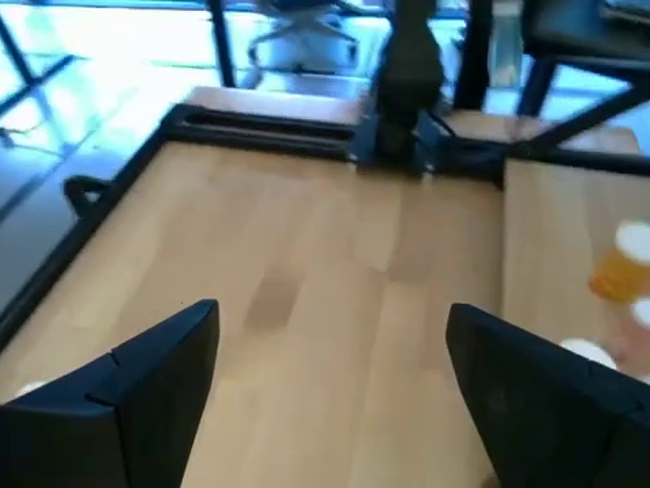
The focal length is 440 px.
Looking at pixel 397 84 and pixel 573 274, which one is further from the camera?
pixel 397 84

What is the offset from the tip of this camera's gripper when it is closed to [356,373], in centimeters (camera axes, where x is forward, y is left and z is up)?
(32.4, -2.8, -10.8)

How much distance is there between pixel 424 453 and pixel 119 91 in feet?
9.26

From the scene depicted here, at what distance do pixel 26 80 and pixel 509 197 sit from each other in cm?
314.0

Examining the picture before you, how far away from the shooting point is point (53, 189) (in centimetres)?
198.4

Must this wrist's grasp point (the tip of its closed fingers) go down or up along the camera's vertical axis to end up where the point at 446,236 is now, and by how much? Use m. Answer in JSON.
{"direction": "up", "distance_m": 0.029}

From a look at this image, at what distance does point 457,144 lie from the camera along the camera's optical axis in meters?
0.65

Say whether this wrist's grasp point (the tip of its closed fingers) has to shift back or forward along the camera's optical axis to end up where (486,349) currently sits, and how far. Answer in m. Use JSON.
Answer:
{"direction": "back", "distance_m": 0.021}

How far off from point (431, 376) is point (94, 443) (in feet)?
1.36

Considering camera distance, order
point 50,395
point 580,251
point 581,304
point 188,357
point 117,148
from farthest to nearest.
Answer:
point 117,148
point 580,251
point 581,304
point 188,357
point 50,395

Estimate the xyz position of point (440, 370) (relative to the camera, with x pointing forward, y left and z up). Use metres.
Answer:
(0.436, -0.113, -0.124)

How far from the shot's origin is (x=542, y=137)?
0.59 meters

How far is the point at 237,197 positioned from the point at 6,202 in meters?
1.89

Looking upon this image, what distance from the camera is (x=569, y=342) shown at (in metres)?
0.32

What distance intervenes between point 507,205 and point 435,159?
13.7 cm

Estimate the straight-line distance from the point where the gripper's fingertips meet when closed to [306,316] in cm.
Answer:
37.4

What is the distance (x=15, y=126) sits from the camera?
2.33 meters

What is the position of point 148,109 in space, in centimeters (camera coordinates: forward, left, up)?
(244.6, 101.4, 77.3)

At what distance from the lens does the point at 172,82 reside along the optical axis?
2.67 m

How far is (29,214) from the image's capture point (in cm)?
187.0

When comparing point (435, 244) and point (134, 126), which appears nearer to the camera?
point (435, 244)

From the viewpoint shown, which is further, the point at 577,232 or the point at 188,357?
the point at 577,232

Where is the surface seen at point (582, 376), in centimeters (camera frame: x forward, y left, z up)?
(7.1, -4.0, -2.1)

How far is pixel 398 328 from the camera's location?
18.45 inches

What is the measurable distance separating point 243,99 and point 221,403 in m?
0.56

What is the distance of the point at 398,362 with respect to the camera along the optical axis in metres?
0.44

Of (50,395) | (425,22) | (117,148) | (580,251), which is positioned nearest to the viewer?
(50,395)
